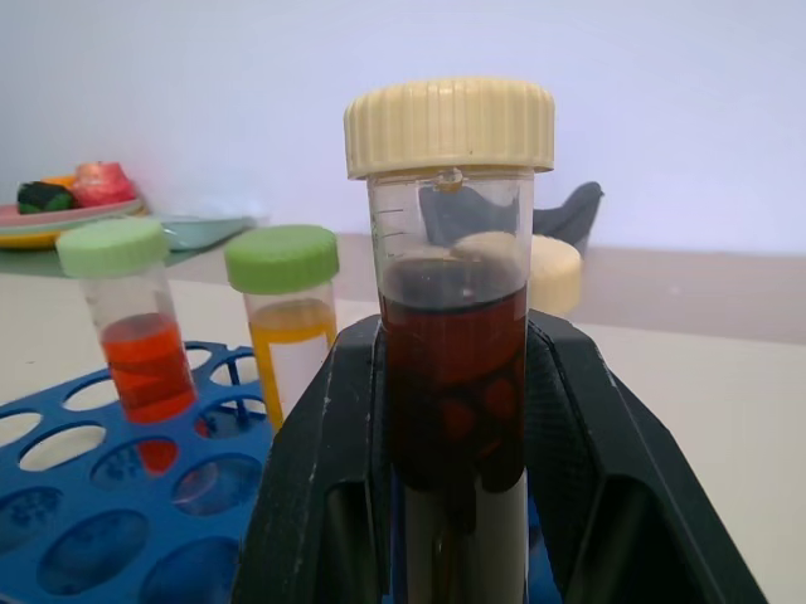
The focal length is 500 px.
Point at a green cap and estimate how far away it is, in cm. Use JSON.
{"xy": [286, 258], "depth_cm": 14.5}
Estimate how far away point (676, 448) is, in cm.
6.1
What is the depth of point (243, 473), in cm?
16.9
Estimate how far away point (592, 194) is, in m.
0.468
